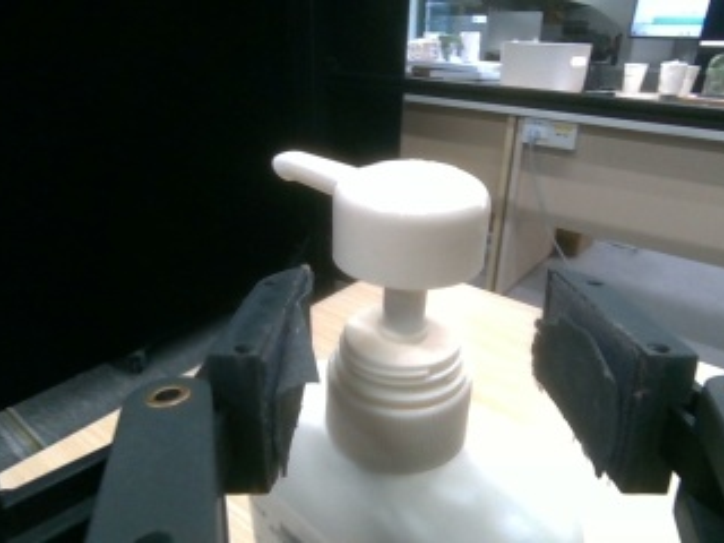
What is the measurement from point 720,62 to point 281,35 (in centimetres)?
138.3

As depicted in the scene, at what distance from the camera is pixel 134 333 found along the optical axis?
4.527 ft

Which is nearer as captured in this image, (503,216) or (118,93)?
(118,93)

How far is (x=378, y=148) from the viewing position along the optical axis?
1.344m

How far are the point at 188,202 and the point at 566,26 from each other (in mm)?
4232

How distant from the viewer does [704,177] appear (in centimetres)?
130.8

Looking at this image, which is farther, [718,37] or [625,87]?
[625,87]

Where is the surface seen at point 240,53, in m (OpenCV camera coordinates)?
(-0.312, -0.566, 1.282)

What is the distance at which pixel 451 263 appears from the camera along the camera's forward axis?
7.7 centimetres

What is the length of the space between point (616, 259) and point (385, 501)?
237.9 cm

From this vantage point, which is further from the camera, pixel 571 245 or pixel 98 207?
pixel 571 245

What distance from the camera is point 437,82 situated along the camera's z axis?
1178 mm

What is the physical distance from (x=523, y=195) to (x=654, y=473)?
1.693 m

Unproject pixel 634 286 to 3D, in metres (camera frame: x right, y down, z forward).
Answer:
(1.106, 0.059, 1.940)

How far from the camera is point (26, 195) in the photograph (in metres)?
1.052

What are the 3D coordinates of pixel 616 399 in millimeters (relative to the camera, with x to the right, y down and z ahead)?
(39, 19, 73)

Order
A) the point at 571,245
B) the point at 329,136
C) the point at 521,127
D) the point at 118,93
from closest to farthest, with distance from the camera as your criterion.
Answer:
the point at 118,93 → the point at 329,136 → the point at 521,127 → the point at 571,245

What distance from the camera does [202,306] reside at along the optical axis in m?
1.517

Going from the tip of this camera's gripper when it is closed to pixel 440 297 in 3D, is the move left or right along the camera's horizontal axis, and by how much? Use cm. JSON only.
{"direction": "right", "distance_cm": 7.5}

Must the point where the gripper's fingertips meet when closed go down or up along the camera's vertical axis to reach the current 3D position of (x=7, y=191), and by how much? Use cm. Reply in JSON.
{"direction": "up", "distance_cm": 17.1}

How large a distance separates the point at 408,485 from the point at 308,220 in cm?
148.5

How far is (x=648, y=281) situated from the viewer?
198.2cm

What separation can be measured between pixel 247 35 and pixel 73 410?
1.103 m

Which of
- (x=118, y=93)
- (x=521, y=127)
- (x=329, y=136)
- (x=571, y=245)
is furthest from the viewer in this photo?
(x=571, y=245)

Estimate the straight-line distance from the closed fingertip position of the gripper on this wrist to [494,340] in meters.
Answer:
0.385

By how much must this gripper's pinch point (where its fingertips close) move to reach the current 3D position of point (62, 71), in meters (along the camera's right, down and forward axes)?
(-0.623, -0.415, 0.908)

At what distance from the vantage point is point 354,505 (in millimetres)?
94
